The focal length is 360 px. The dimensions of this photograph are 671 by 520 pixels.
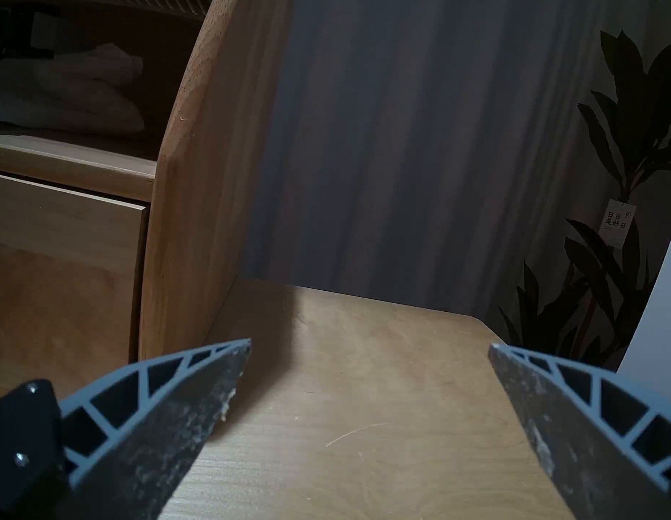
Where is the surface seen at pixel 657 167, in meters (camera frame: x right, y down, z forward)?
(0.898, -0.257, 0.806)

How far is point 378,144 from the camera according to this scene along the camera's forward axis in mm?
1029

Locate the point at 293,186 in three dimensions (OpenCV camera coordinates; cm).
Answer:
(-12.7, -21.7, 104.4)

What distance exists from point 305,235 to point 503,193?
25.84 inches

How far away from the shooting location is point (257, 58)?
28.7 cm

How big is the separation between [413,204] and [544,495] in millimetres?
917

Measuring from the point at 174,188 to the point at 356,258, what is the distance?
3.122ft

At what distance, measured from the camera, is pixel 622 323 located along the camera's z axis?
89.9 centimetres

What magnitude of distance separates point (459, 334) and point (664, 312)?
0.35 meters

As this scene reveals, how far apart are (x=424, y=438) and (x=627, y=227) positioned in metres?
0.98

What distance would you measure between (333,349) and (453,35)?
101.6 cm

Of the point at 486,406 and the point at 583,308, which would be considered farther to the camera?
the point at 583,308

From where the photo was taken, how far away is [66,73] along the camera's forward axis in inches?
11.13

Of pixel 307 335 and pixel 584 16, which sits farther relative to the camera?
pixel 584 16

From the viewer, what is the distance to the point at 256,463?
23.5 centimetres

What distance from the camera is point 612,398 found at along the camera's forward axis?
0.07 meters

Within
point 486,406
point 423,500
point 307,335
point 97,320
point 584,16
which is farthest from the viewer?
point 584,16

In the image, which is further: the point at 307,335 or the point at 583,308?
the point at 583,308

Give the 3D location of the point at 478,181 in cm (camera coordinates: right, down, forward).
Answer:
(45.4, -25.2, 107.9)

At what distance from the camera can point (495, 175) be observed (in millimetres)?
1077

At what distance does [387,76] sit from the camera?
98.1cm

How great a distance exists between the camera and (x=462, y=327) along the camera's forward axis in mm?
558

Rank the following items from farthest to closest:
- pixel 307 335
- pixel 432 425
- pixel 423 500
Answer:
pixel 307 335 → pixel 432 425 → pixel 423 500
